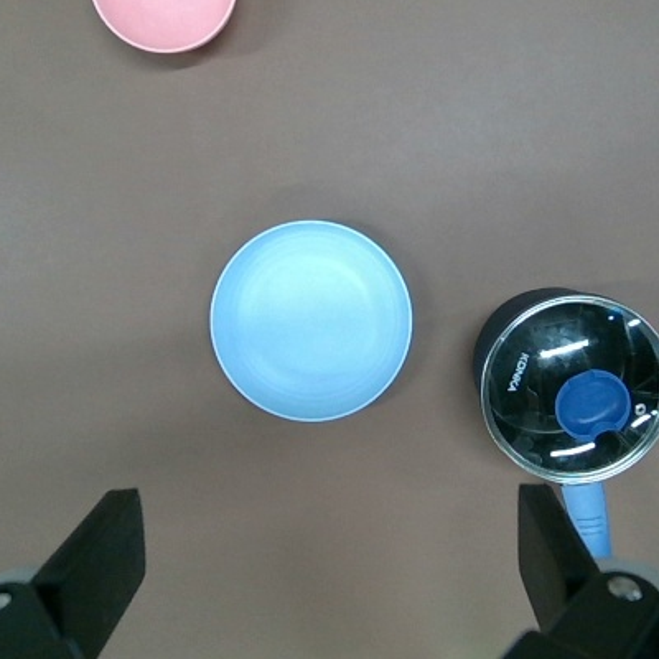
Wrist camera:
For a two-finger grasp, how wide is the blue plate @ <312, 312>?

19.6 centimetres

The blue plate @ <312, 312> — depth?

64.6 centimetres

